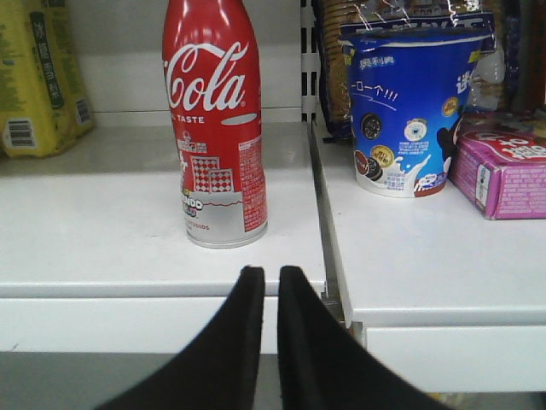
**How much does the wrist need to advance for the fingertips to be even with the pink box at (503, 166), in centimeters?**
13.9 cm or so.

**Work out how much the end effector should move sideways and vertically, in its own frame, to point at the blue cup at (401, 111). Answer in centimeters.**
Move the gripper 8.5 cm right and 2.1 cm up.

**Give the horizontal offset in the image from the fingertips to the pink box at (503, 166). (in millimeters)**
Looks like 139 mm right.

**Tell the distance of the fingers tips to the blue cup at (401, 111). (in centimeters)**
Roughly 19.3 cm.

